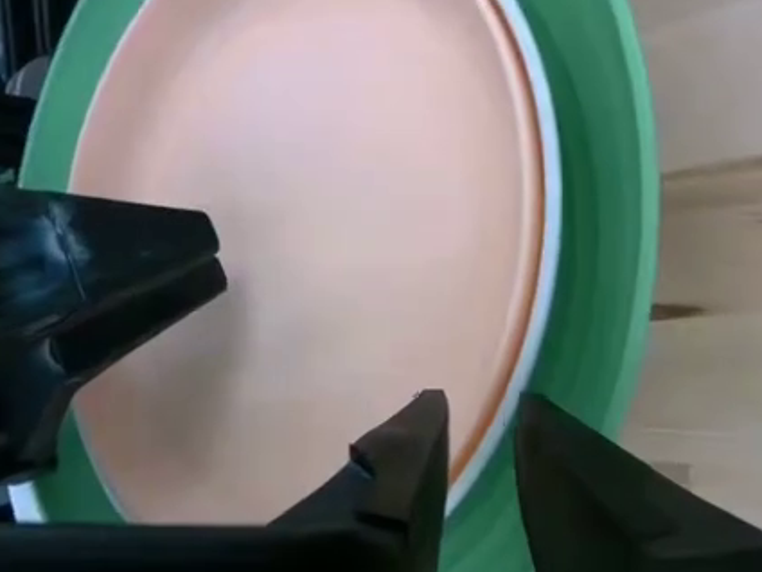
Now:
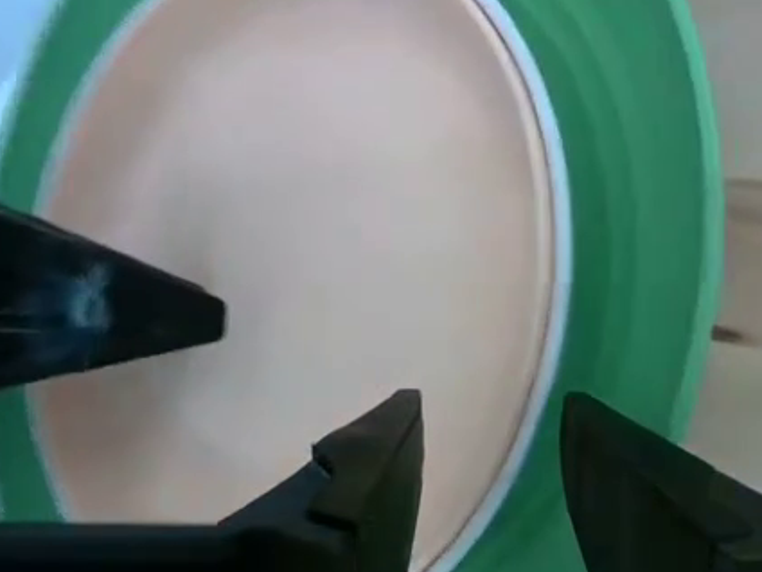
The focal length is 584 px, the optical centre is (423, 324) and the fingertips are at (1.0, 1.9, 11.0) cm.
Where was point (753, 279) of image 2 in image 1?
[695, 258]
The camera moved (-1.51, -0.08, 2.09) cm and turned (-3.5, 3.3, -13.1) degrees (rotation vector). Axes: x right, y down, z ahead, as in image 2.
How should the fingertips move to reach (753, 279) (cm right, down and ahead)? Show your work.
Same point in image 1: (695, 258)
Lens distortion: small
Corrected for the turn = (695, 258) rotated by (3.5, -3.3, 13.1) degrees = (668, 283)
Parallax in x = 668 - 753 = -85 px
Pixels from centre = 668 - 423 = 245 px
Depth = (focal length · move right - pixels from centre · move ahead) / parallax = (584 · (-1.51) - 245 · 2.09) / (-85) = (-881.84 - 512.05) / (-85) = -1393.89 / (-85) = 16.4 cm
Right of the camera = (x - centre x) · depth / focal length = (753 - 423) · 16.4 / 584 = 9.3 cm
Down from the camera = (y - centre y) · depth / focal length = (279 - 324) · 16.4 / 584 = -1.3 cm
From the fingertips = (right, down, depth) - fingertips = (9.3, -1.3, 16.4) - (1.0, 1.9, 11.0) = (8.3, -3.2, 5.4) cm
Between the fingers? no
